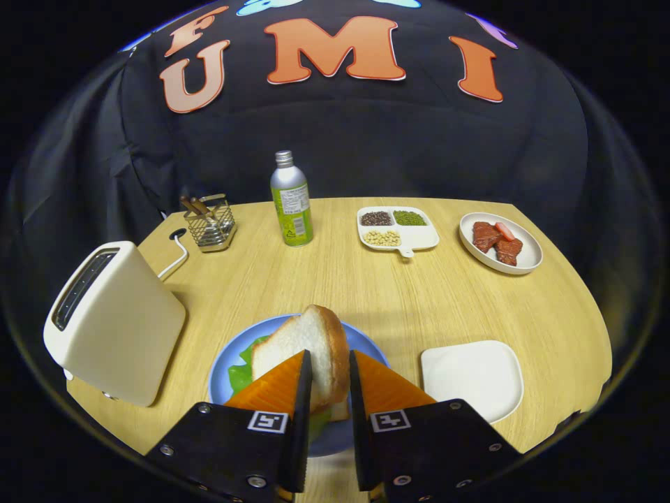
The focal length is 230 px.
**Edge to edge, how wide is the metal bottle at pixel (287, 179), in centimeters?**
6.3 centimeters

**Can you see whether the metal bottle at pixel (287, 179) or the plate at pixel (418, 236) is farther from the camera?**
the plate

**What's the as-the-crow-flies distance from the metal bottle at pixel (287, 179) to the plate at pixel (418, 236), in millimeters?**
277 millimeters

